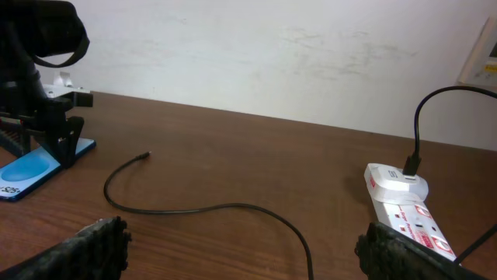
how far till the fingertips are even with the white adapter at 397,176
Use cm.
21.7 cm
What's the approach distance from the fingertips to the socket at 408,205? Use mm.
199 mm
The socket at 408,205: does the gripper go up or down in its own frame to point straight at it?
down
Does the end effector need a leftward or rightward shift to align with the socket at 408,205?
right
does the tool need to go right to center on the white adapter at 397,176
yes
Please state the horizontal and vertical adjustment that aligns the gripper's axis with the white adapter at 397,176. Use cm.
20.4 cm right / 11.6 cm down
